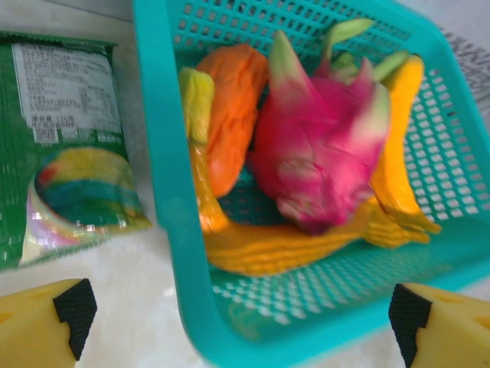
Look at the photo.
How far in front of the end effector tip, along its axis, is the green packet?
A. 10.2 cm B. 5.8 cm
A
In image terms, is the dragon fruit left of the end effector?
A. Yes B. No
B
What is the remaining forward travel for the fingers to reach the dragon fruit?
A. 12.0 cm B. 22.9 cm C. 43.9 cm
A
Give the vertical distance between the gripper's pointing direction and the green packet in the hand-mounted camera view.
2.0 cm up
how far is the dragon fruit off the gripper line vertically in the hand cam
0.4 cm up
